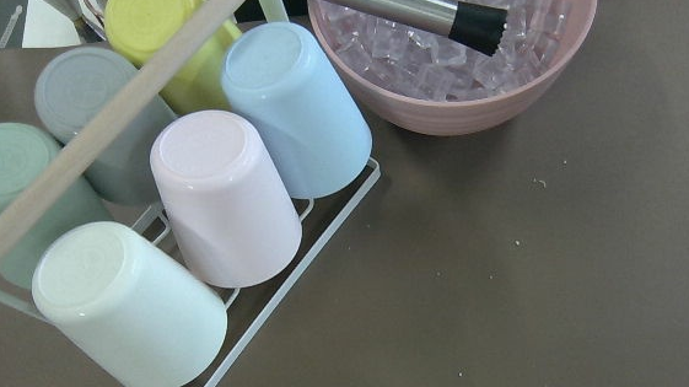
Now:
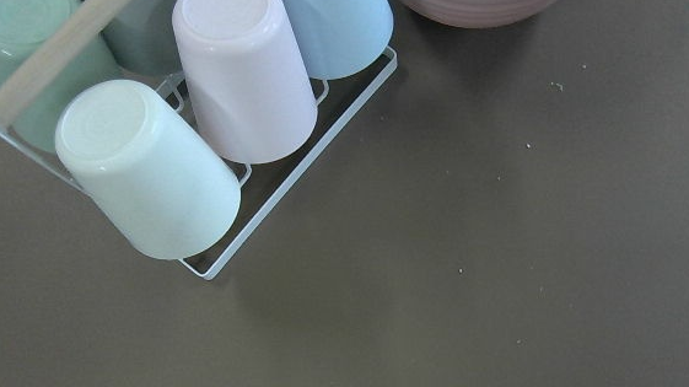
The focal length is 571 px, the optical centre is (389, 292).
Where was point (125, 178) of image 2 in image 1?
[105, 322]
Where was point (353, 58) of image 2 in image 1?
[334, 178]
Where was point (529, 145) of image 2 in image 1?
[518, 242]
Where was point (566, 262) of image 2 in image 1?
[569, 358]
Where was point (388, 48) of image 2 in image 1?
[371, 159]
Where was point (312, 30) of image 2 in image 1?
[291, 155]
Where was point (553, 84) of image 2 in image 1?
[536, 180]
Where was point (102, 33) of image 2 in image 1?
[82, 176]
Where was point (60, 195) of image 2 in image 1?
[48, 325]
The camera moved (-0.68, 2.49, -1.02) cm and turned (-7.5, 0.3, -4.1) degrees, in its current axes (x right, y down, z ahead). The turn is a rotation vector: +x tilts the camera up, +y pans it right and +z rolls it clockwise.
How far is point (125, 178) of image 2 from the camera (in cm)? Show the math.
In image 1: (105, 322)
Lens distortion: small
Without the rotation = (105, 322) rotated by (7.5, -0.3, 4.1) degrees = (101, 227)
Shift in y = 227 - 178 = 49 px
Pixels from centre = 227 - 292 = -65 px
Depth = (focal length * move down - pixels from centre * move ahead) / shift = (571 * 2.49 - (-65) * (-1.02)) / 49 = (1421.79 - 66.3) / 49 = 1355.49 / 49 = 27.7 cm
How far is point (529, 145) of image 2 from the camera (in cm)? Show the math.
In image 1: (518, 242)
Lens distortion: small
Without the rotation = (518, 242) rotated by (7.5, -0.3, 4.1) degrees = (523, 175)
Shift in y = 175 - 145 = 30 px
Pixels from centre = 175 - 292 = -117 px
Depth = (focal length * move down - pixels from centre * move ahead) / shift = (571 * 2.49 - (-117) * (-1.02)) / 30 = (1421.79 - 119.34) / 30 = 1302.45 / 30 = 43.4 cm
